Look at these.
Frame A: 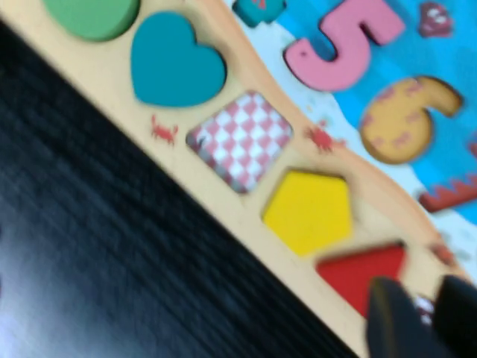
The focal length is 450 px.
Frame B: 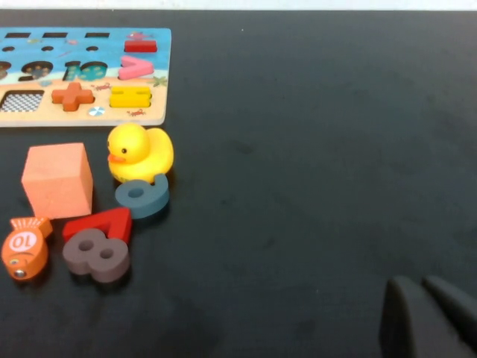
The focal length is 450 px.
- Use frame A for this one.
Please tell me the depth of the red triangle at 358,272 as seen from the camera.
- 19.2 cm
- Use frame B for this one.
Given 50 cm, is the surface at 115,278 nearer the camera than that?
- yes
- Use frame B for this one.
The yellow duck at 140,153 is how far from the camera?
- 31.3 cm
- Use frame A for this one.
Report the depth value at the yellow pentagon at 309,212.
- 18.7 cm
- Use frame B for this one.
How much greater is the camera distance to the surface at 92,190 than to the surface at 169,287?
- 5.3 cm
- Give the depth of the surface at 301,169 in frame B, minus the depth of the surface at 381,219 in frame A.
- 15.9 cm
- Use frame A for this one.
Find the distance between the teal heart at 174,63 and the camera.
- 17.5 cm
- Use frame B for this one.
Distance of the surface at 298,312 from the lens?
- 25.4 cm
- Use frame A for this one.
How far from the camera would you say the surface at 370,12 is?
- 17.2 cm
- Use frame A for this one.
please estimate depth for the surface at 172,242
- 19.3 cm
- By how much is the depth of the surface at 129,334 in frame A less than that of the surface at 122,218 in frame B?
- 8.9 cm
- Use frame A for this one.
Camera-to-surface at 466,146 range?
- 18.3 cm
